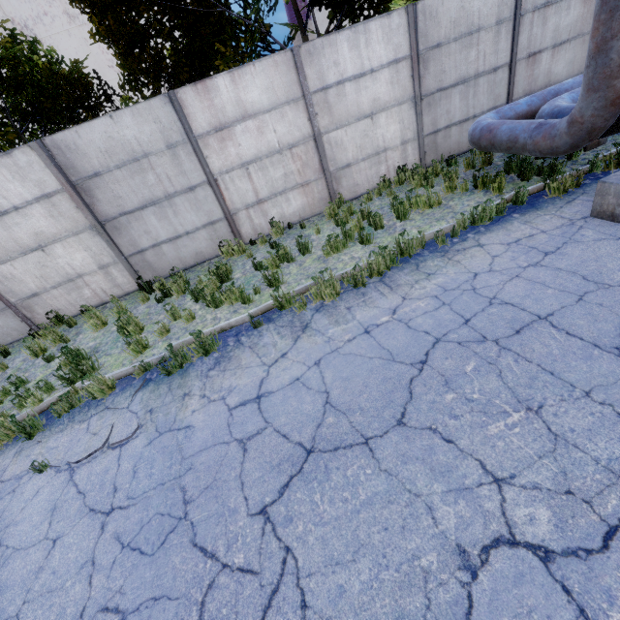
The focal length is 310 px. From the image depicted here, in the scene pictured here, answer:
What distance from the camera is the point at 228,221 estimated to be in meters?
8.30

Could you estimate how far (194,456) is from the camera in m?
3.66

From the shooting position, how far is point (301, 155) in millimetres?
8047

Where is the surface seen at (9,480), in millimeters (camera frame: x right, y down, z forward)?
(-4131, 2335, 4258)

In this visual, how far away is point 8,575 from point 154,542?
1665 millimetres

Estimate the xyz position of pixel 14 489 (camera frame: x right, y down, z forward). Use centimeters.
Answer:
(-390, 237, 409)

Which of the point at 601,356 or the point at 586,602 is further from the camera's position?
the point at 601,356

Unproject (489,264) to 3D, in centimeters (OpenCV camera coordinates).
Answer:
(280, -70, 484)

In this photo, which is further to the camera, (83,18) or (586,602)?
(83,18)

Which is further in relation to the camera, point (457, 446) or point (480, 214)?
point (480, 214)

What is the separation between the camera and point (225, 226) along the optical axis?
8.34m

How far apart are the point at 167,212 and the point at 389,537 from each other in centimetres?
799

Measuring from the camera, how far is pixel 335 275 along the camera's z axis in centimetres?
569

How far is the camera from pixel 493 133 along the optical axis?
6.25 m

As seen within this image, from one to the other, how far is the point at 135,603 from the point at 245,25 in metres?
12.4

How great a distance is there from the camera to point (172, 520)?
10.3 feet

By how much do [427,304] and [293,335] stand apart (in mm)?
2081

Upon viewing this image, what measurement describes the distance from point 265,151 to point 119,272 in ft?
16.0

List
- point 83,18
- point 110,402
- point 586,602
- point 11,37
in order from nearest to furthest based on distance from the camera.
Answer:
point 586,602, point 110,402, point 11,37, point 83,18

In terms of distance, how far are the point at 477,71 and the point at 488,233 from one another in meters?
5.84

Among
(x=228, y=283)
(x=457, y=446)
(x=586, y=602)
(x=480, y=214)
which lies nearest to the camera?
(x=586, y=602)

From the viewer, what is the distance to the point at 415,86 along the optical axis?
802 centimetres

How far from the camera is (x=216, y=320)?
5.98 metres
